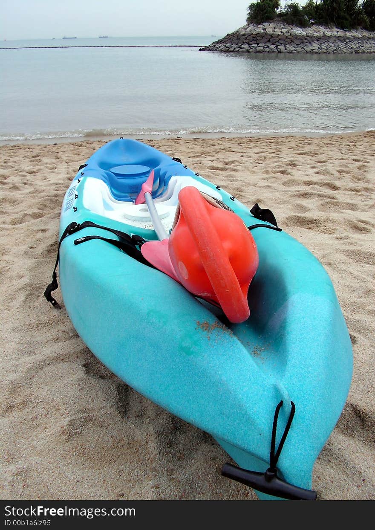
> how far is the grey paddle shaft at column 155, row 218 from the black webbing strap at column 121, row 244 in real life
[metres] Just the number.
0.46
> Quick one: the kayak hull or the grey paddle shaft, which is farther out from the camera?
grey paddle shaft
